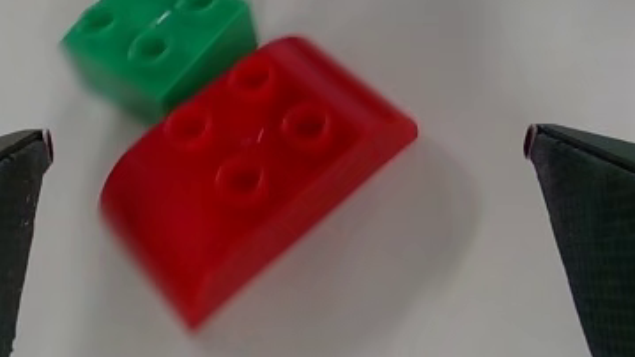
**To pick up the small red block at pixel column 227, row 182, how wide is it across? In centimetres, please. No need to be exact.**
3

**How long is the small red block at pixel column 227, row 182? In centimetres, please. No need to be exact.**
6

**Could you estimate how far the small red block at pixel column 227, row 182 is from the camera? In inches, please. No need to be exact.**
5

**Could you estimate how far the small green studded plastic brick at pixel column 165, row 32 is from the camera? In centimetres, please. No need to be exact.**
15

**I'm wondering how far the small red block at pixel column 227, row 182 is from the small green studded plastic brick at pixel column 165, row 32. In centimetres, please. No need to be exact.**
4

